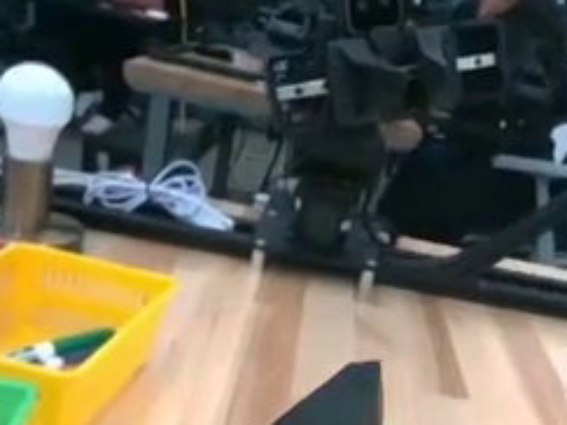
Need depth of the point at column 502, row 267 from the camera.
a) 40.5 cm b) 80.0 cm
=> b)
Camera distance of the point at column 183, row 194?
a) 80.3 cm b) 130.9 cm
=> a)
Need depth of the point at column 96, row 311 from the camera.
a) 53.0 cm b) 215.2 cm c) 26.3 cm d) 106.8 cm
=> a)
